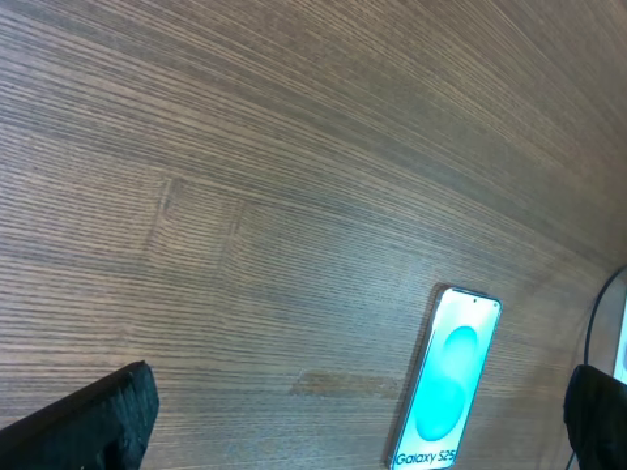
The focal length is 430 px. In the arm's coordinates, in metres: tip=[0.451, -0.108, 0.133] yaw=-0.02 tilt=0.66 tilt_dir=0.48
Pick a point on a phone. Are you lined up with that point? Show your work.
Phone: pixel (466, 311)
Where the gripper would land if lowered vertically: (201, 263)
Error right in the image: about 0.189 m
Error up in the image: about -0.058 m
Image right, in the arm's axes = (cos(yaw), sin(yaw)) = (cos(-0.02), sin(-0.02)) = (1.000, -0.020)
Image up, in the arm's axes = (-sin(yaw), cos(yaw)) = (0.020, 1.000)
Move = error right * image right + error up * image up = 0.189 * (1.000, -0.020) + (-0.058) * (0.020, 1.000) = (0.188, -0.062) m
Target = tip + move = (0.451, -0.108) + (0.188, -0.062) = (0.639, -0.170) m
Length of the move = sqrt(0.188^2 + (-0.062)^2) = 0.198 m
Lined up (within 0.02 m)? 0.198 >= 0.02, so no
